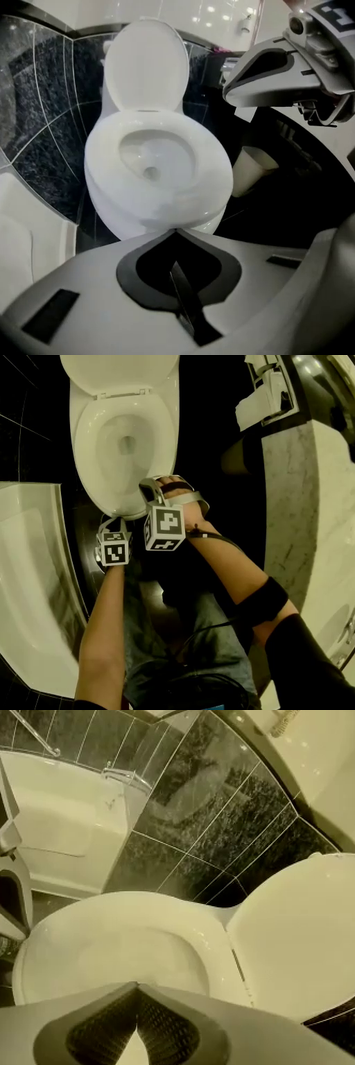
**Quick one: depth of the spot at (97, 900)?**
Roughly 27.7 cm.

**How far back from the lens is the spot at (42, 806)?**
It's 39.4 cm away.

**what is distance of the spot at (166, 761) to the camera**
Approximately 38.8 cm.

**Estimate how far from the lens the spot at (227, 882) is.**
It's 84.7 cm away.

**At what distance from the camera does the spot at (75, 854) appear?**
I'd say 52.9 cm.

